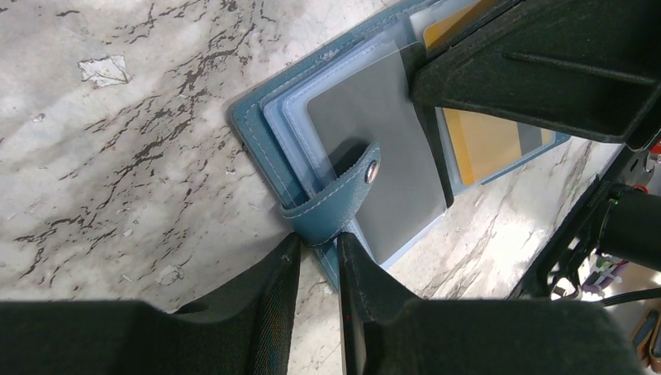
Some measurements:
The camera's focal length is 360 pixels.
Along the viewing direction, how far away is the point at (16, 92)?
Answer: 0.093 m
How far does the point at (40, 295) lie from the point of view of this shot?
Answer: 0.106 m
Estimate the distance between the camera and the point at (487, 82).
Answer: 0.136 m
From this vantage point, how far off is the point at (206, 198)?
Answer: 0.127 m
What's the camera's distance to the point at (241, 184)?
Answer: 0.133 m
what is distance of the point at (287, 285) to the camera
Answer: 0.105 m
